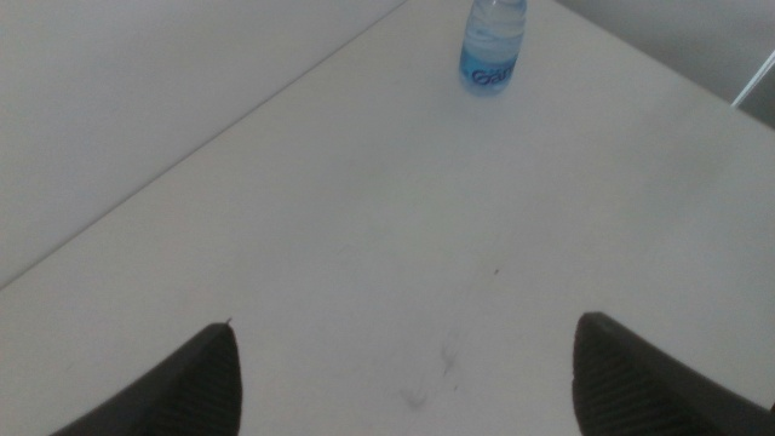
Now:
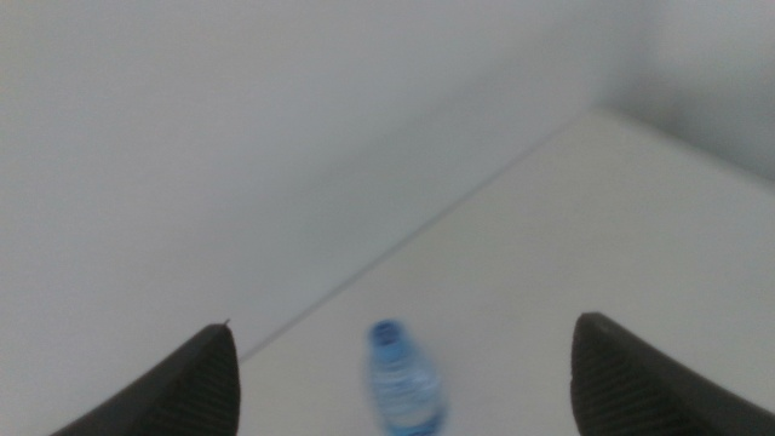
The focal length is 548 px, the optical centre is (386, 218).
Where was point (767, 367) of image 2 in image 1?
[619, 201]
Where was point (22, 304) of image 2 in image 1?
out of view
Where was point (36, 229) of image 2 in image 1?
out of view
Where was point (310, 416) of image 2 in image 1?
[194, 270]
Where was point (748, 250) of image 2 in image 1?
[613, 97]
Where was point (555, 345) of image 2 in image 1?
[435, 191]
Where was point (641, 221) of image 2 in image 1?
[519, 71]
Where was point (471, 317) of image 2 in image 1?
[356, 169]
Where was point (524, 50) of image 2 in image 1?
out of view
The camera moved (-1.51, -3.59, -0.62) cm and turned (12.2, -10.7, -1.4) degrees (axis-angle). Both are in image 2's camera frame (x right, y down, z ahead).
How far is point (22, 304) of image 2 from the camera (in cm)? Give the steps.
In image 1: out of view, so can't triangulate
Depth ≈ 43.6 cm
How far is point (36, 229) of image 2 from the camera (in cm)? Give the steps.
In image 1: out of view, so can't triangulate
Depth ≈ 41.0 cm
